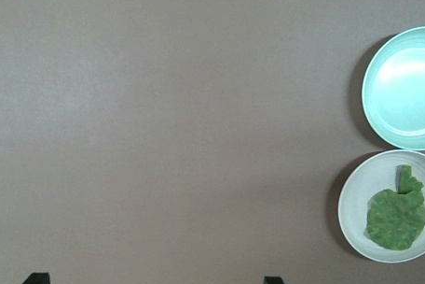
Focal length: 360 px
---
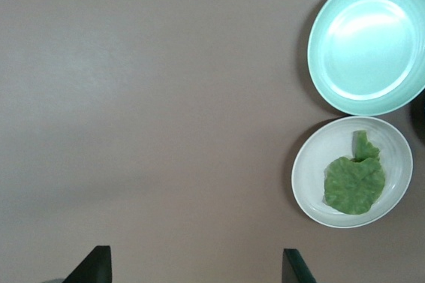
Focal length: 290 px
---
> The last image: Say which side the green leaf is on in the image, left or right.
right
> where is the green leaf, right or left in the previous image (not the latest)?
right
